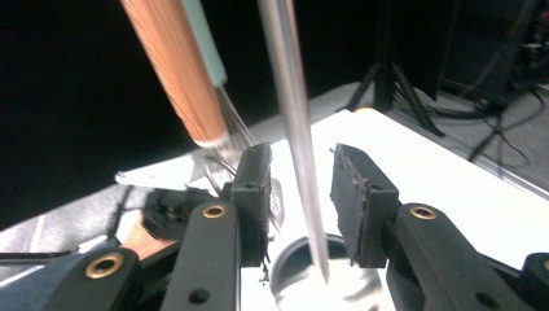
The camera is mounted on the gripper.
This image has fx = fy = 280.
Q: distance between the spot at (433,134) and the spot at (113,100)? Report lengths in metres. Answer: Estimated: 1.456 m.
The spot at (519,125) nearer to the lens than the spot at (113,100)? Answer: No
Depth of the spot at (144,77) from the viewer? Report lengths in metres. Answer: The camera is 1.069 m from the spot at (144,77).
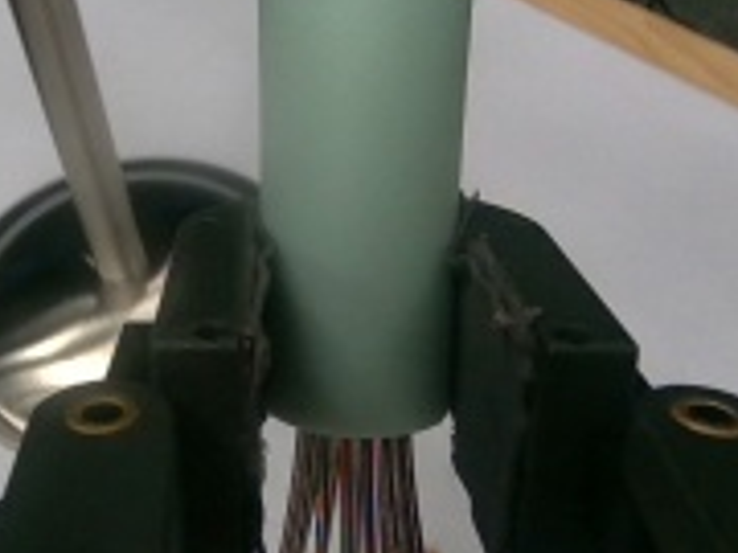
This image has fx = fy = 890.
Q: distance between the spot at (182,309) and the spot at (637,256)? Report lengths in metres. Answer: Estimated: 0.307 m.
The spot at (182,309) nearer to the lens than the spot at (2,215)? Answer: Yes
Depth of the spot at (473,264) from the viewer? Report lengths in metres. Answer: The camera is 0.093 m from the spot at (473,264).
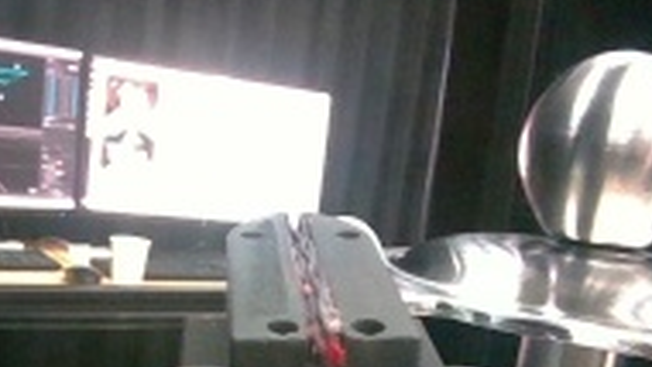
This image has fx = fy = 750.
Q: distance between the spot at (344,87) and the spot at (111,265)? Report lengths in metres. Answer: Estimated: 1.247 m.
The spot at (228,22) nearer to the lens than the spot at (111,265)? Answer: No
Depth of the spot at (344,87) from the viewer? Report lengths in metres. Answer: The camera is 2.472 m from the spot at (344,87).
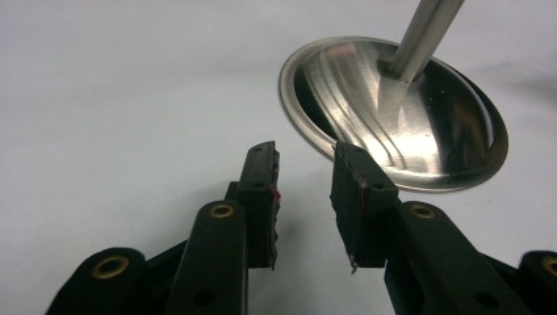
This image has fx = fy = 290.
Q: distance between the spot at (367,72) and the spot at (97,100)? Report lengths in metres. Answer: Estimated: 0.166 m.
The spot at (168,127) nearer to the lens than the spot at (200,221)? Answer: No
Depth of the spot at (322,297) from the viewer? Report lengths in metres. Answer: The camera is 0.107 m from the spot at (322,297).
